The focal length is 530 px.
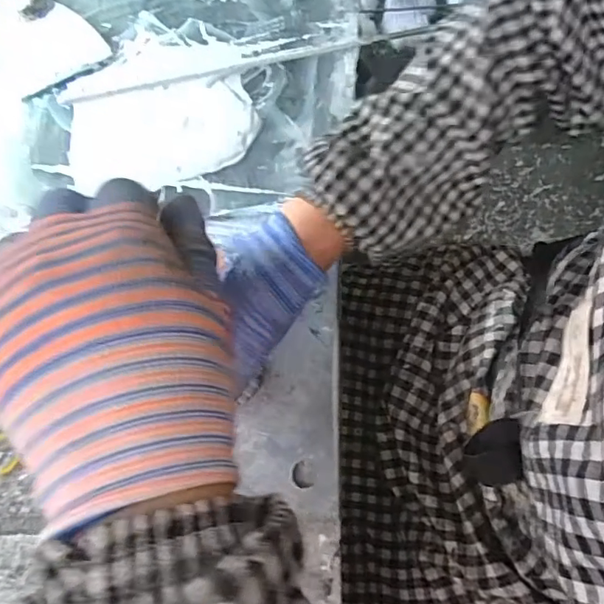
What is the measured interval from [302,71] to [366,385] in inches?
12.01

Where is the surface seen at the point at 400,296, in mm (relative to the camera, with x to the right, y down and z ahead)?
(97, -5, 513)

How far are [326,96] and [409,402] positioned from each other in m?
0.281

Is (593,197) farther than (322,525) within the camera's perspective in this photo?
Yes

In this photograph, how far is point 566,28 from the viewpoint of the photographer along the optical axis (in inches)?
11.42

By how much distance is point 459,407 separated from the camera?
43.5 centimetres

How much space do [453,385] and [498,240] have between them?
80.1 centimetres

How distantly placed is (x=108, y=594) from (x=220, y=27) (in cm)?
50.5

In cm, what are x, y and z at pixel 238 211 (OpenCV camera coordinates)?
(-5.3, -7.6, 44.6)

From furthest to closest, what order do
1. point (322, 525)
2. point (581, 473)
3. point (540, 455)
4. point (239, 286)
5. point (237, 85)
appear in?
point (237, 85), point (322, 525), point (239, 286), point (540, 455), point (581, 473)

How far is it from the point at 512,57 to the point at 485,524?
0.324 m

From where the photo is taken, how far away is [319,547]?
364 millimetres

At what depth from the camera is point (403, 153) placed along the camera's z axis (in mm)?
322

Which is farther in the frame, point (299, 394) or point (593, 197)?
point (593, 197)

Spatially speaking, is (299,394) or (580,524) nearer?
(580,524)

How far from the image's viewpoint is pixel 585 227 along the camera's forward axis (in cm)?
112.2

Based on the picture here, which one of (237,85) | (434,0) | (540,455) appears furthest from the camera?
(434,0)

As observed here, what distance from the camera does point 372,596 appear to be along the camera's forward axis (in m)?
0.469

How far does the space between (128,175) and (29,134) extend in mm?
105

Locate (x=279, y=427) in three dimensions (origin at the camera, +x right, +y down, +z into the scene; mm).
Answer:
(-16, 91, 385)

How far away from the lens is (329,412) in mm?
387

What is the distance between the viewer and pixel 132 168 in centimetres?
47.2

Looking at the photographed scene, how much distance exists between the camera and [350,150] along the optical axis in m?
0.322
